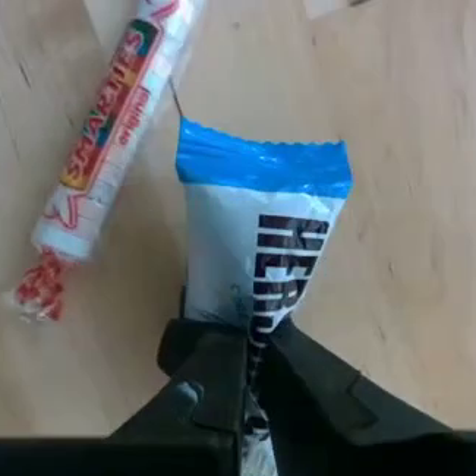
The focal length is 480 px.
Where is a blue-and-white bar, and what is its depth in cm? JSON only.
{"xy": [262, 240], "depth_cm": 8.3}
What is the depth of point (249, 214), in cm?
8.1
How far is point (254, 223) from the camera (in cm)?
8.2
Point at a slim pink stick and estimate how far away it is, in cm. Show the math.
Position in the image: (109, 145)
Edge pixels: (77, 139), (130, 163)
Size in pixels = √((130 − 77)² + (163 − 139)²) = 58 px
Actual size ≈ 1.0 cm
Distance from the camera = focal length × actual size ÷ size in pixels = 480 × 1.0 ÷ 58 = 8.3 cm
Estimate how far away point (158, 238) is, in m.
0.10
